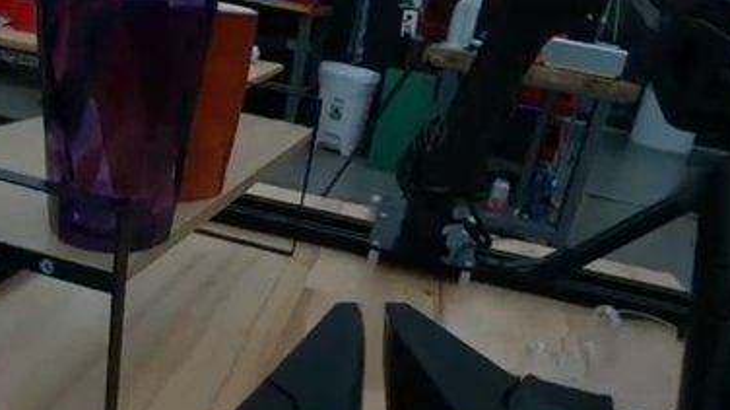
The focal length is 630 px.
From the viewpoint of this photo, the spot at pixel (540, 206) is 353.1cm away.
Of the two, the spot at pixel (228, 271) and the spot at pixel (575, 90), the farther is the spot at pixel (575, 90).
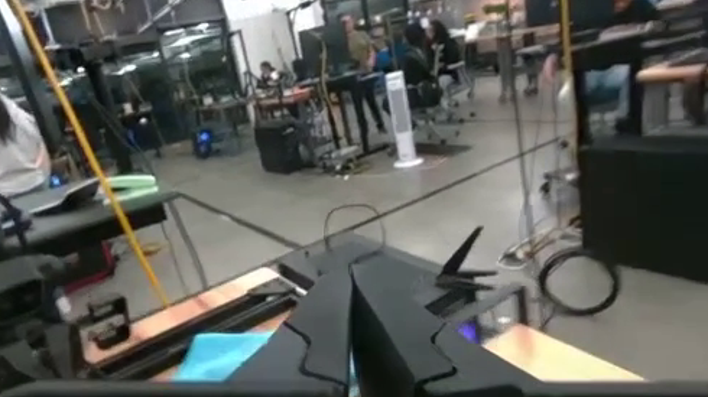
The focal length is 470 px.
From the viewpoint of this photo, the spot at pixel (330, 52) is 525.2cm away.
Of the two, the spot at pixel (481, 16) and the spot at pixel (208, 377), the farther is the spot at pixel (481, 16).
